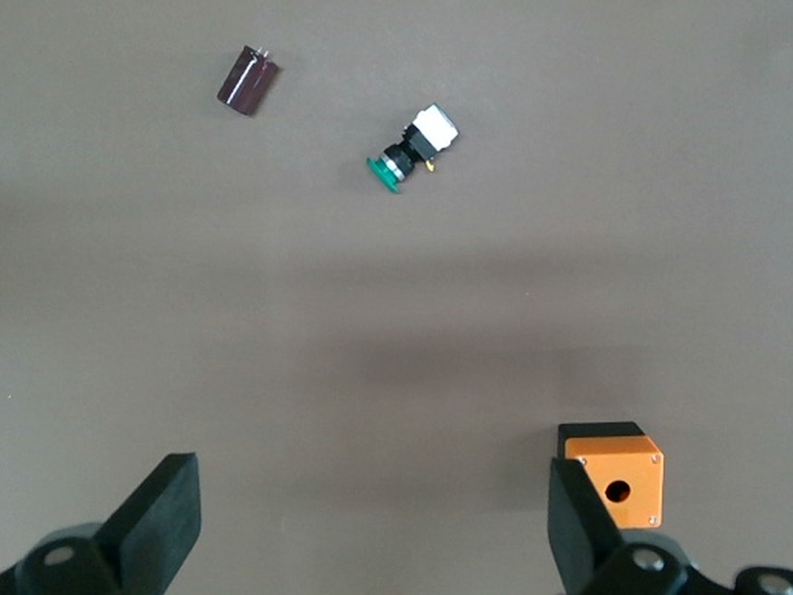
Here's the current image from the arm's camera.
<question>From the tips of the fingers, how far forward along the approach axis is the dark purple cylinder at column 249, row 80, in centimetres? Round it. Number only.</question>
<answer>36</answer>
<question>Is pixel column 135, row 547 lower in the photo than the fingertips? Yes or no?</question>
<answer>yes</answer>
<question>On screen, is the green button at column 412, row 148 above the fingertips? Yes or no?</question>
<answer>yes</answer>
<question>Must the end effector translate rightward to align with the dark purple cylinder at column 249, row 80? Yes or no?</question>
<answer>no</answer>
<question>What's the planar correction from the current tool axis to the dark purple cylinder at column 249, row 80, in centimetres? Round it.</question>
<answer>left by 13 / up by 16</answer>
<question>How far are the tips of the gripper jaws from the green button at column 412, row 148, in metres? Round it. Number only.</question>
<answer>0.38</answer>
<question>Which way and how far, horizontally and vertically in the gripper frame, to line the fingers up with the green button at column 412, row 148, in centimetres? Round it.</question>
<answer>right by 1 / up by 11</answer>
